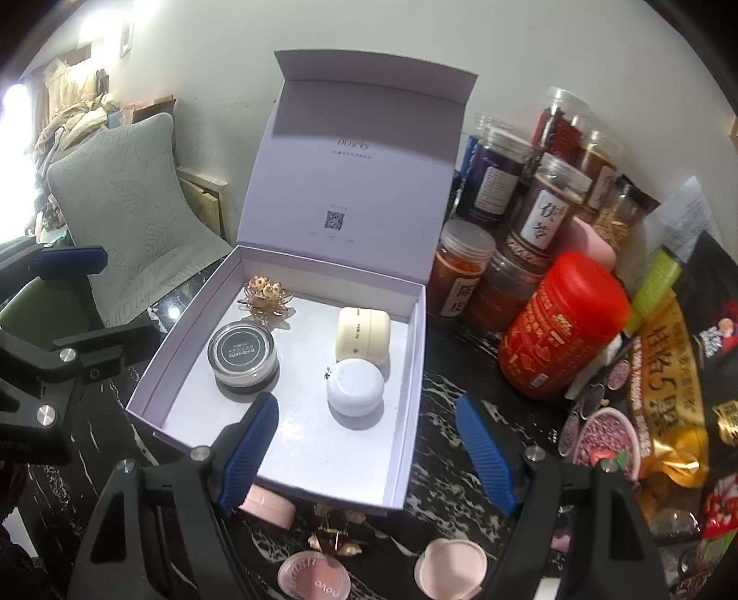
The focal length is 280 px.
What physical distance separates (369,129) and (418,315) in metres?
0.211

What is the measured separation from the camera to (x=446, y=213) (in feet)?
0.977

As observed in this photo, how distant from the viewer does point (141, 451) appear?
0.600 ft

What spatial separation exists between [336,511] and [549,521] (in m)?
0.153

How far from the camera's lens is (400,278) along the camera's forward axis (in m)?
0.297

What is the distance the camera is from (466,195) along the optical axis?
28.8 cm

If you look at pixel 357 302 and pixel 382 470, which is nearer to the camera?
pixel 382 470

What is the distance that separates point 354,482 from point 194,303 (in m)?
0.222

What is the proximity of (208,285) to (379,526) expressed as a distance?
0.278 meters

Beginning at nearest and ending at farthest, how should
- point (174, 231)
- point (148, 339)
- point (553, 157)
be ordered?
point (553, 157) < point (148, 339) < point (174, 231)

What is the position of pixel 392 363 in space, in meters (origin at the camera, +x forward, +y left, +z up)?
(0.291, -0.027, -0.046)

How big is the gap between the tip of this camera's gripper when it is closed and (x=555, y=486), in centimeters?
9.1

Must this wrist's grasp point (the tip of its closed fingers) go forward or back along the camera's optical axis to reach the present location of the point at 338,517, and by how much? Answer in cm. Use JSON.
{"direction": "forward", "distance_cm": 2.7}

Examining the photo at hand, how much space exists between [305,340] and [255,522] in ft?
0.617

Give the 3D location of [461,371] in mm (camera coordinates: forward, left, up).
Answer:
(302, -106, -58)

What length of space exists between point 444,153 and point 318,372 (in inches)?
10.45

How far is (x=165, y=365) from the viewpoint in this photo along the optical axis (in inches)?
8.11

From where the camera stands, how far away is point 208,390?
0.238 meters

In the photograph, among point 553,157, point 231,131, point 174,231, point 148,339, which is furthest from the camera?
point 174,231

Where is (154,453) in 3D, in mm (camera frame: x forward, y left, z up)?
(186, 196, -124)

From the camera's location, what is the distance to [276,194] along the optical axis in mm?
283

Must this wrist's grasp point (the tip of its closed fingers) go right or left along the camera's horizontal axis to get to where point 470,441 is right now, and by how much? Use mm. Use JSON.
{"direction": "right", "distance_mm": 37}

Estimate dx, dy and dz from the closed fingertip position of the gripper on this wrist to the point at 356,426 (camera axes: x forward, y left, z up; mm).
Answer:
(113, 10, -59)

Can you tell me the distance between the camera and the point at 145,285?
0.628m

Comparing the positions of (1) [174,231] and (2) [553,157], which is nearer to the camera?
(2) [553,157]

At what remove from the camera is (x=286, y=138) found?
0.877 ft
